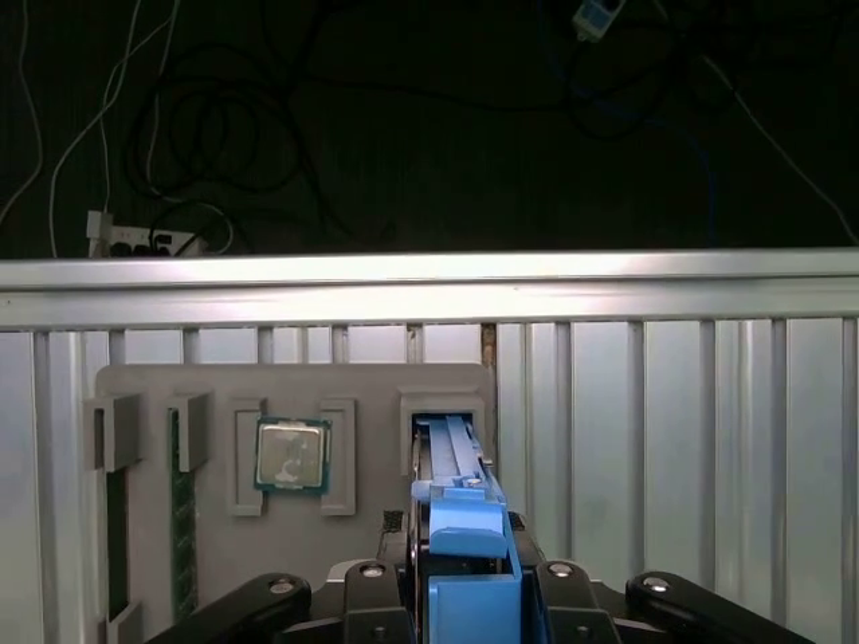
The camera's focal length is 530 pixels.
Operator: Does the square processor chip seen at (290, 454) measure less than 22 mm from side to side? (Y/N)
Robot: N
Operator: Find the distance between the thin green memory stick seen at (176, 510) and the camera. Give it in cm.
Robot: 25 cm, roughly.
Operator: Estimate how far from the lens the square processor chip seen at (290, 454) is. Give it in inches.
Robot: About 10 in from the camera.
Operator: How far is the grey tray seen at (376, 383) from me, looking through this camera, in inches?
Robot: Approximately 11 in.
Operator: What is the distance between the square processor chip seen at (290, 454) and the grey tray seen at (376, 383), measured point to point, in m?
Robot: 0.06 m
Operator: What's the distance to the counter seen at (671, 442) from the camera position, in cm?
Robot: It's about 29 cm away.
